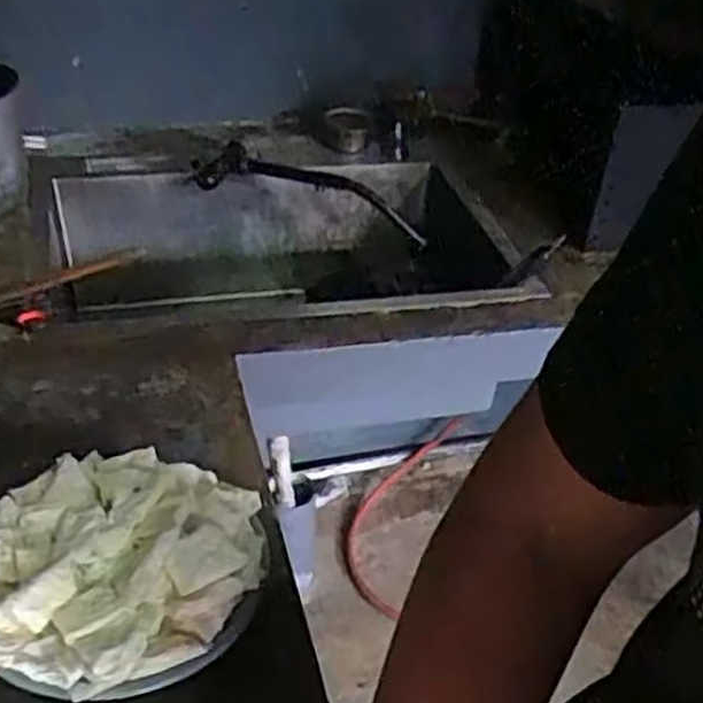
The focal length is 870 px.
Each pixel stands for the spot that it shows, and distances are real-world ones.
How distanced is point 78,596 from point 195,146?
2.740 ft

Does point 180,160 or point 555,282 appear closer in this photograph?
point 555,282

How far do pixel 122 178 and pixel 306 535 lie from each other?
82.1cm

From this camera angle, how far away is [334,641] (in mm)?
1584

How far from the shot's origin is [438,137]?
1.401m

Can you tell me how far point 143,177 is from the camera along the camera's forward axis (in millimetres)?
1282

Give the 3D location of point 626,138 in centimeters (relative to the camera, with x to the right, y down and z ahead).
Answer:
(34.6, -26.6, 110.7)

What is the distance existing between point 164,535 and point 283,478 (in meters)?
0.820

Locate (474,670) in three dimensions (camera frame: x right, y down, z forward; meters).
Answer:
(0.059, 0.153, 0.408)

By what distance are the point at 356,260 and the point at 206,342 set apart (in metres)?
0.510

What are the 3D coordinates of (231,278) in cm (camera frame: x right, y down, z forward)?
(-18.6, -11.2, 137.5)

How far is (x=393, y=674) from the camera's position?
43.1cm

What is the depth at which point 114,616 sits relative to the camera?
0.593 meters

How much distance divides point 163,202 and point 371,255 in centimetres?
33.1

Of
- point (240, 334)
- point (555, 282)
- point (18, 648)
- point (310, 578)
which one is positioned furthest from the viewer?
point (310, 578)

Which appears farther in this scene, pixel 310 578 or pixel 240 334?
pixel 310 578

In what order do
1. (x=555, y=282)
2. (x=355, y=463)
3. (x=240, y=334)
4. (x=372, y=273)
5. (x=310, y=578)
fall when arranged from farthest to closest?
(x=355, y=463) → (x=310, y=578) → (x=372, y=273) → (x=555, y=282) → (x=240, y=334)

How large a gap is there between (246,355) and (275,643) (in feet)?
1.227

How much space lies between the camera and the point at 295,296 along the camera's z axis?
142.6cm

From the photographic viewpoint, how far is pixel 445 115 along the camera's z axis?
1.413 metres

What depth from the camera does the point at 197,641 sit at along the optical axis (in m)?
0.598

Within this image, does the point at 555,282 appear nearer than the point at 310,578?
Yes

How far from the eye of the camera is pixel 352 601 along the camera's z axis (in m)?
1.662
